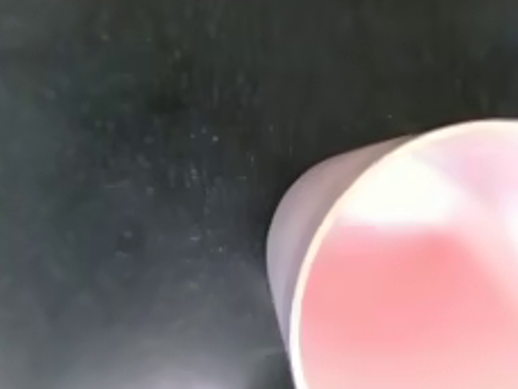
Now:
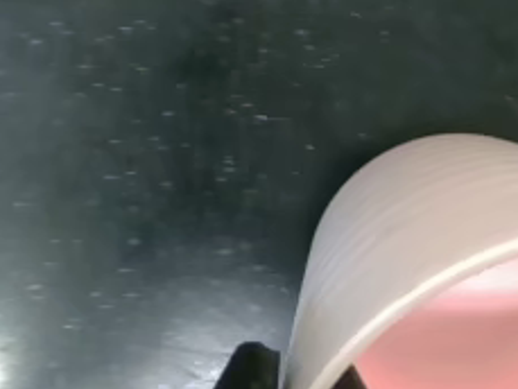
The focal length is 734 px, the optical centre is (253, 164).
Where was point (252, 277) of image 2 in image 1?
[216, 256]
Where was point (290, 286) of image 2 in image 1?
[246, 263]
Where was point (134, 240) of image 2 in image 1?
[128, 233]
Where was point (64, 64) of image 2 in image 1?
[71, 109]
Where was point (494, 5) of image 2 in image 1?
[375, 51]
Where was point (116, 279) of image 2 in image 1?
[115, 263]
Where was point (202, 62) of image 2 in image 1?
[170, 102]
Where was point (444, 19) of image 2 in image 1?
[341, 62]
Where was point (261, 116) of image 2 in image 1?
[214, 138]
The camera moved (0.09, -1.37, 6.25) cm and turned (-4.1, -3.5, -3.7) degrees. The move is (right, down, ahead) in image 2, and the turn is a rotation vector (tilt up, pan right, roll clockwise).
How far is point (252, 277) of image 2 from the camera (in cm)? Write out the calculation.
Same point in image 1: (216, 256)
Lens distortion: small
Without the rotation = (216, 256) rotated by (4.1, 3.5, 3.7) degrees = (257, 202)
Parallax in y = 202 - 277 = -75 px
Pixels from centre = 202 - 164 = 38 px
Depth = (focal length * move down - pixels from centre * move ahead) / parallax = (734 * (-1.37) - 38 * 6.25) / (-75) = (-1005.58 - 237.5) / (-75) = -1243.08 / (-75) = 16.6 cm
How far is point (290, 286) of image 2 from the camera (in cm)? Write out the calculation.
Same point in image 1: (246, 263)
Lens distortion: small
Without the rotation = (246, 263) rotated by (4.1, 3.5, 3.7) degrees = (286, 211)
Parallax in y = 211 - 286 = -75 px
Pixels from centre = 211 - 164 = 47 px
Depth = (focal length * move down - pixels from centre * move ahead) / parallax = (734 * (-1.37) - 47 * 6.25) / (-75) = (-1005.58 - 293.75) / (-75) = -1299.33 / (-75) = 17.3 cm
